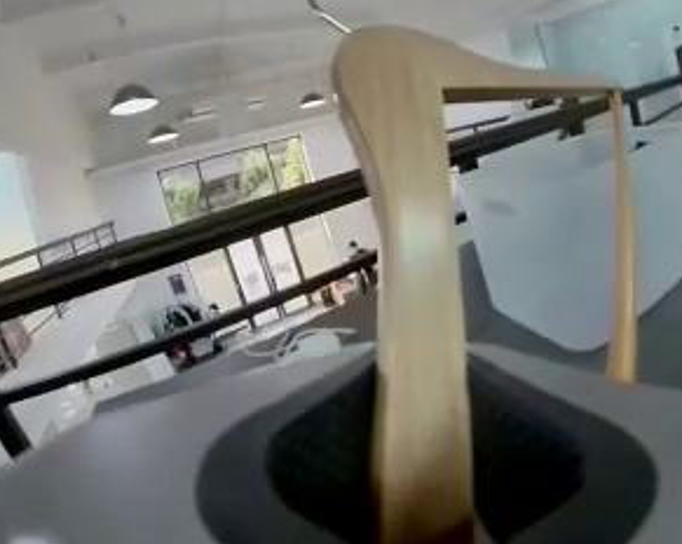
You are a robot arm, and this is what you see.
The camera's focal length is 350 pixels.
the spot at (235, 22) range from camera: 447cm.
real distance the spot at (230, 5) to the black railing located at (132, 266): 504cm.
depth to the spot at (366, 301): 79cm.
